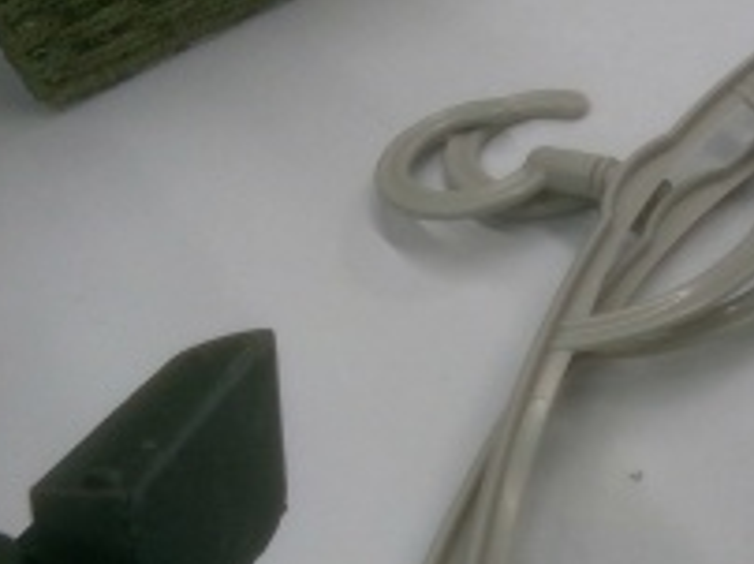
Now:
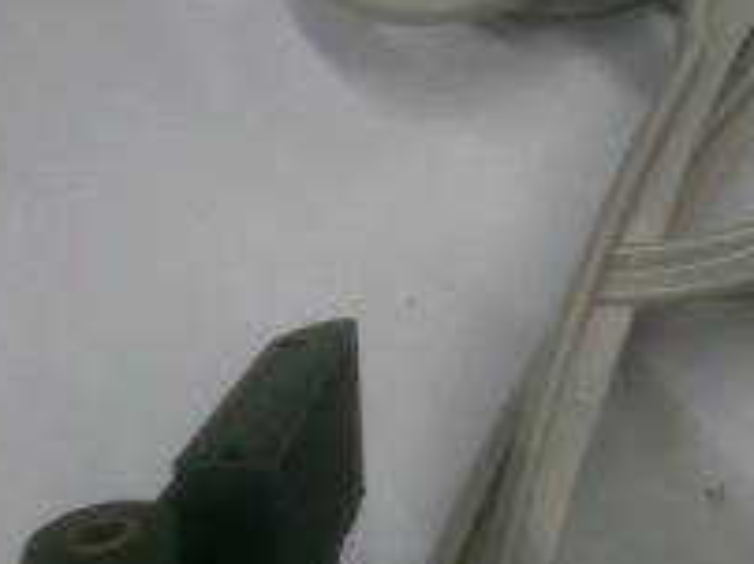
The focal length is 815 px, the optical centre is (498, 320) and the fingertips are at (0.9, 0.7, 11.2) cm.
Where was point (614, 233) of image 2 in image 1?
[559, 311]
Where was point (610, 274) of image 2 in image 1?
[557, 334]
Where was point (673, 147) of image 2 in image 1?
[596, 267]
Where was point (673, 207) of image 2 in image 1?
[597, 300]
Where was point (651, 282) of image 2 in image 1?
[585, 336]
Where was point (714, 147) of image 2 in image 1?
[628, 276]
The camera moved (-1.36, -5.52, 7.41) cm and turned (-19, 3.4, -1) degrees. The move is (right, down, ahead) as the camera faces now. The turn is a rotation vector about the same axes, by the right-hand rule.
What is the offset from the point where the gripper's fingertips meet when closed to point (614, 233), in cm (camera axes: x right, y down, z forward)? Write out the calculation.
Match in image 1: (559, 311)
Lens distortion: small
Without the rotation = (559, 311) rotated by (19, -3.4, 1) degrees = (515, 30)
Shift in y = 30 - 233 = -203 px
Pixels from centre = 30 - 320 = -290 px
Depth = (focal length * move down - pixels from centre * move ahead) / shift = (815 * (-5.52) - (-290) * 7.41) / (-203) = (-4498.8 - (-2148.9)) / (-203) = -2349.9 / (-203) = 11.6 cm
Right of the camera = (x - centre x) * depth / focal length = (614 - 498) * 11.6 / 815 = 1.7 cm
Down from the camera = (y - centre y) * depth / focal length = (233 - 320) * 11.6 / 815 = -1.2 cm
From the fingertips = (right, down, depth) - fingertips = (1.7, -1.2, 11.6) - (0.9, 0.7, 11.2) = (0.8, -1.9, 0.4) cm
Between the fingers? maybe
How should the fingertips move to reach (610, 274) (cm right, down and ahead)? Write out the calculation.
Match in image 1: (557, 334)
Lens distortion: small
Without the rotation = (557, 334) rotated by (19, -3.4, 1) degrees = (512, 56)
Shift in y = 56 - 274 = -218 px
Pixels from centre = 56 - 320 = -264 px
Depth = (focal length * move down - pixels from centre * move ahead) / shift = (815 * (-5.52) - (-264) * 7.41) / (-218) = (-4498.8 - (-1956.24)) / (-218) = -2542.56 / (-218) = 11.7 cm
Right of the camera = (x - centre x) * depth / focal length = (610 - 498) * 11.7 / 815 = 1.6 cm
Down from the camera = (y - centre y) * depth / focal length = (274 - 320) * 11.7 / 815 = -0.7 cm
From the fingertips = (right, down, depth) - fingertips = (1.6, -0.7, 11.7) - (0.9, 0.7, 11.2) = (0.7, -1.4, 0.5) cm
Between the fingers? maybe
